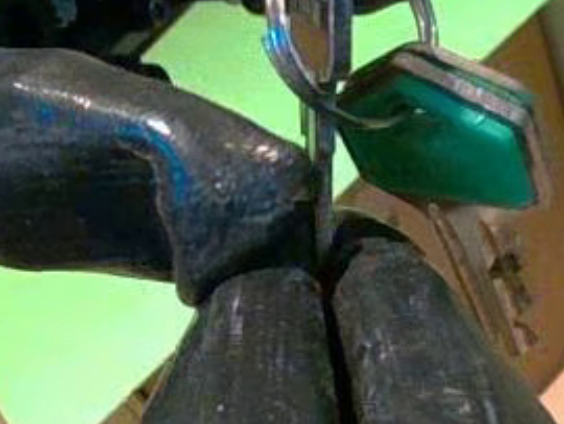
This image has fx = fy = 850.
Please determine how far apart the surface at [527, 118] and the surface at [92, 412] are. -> Around 21.4 inches.
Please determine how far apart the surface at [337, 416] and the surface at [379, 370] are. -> Around 0.2 inches.
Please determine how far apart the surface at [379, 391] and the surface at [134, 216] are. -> Around 1.4 inches.
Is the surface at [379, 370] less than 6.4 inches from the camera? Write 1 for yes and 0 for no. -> 1
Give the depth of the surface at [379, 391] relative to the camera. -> Around 2.6 inches.
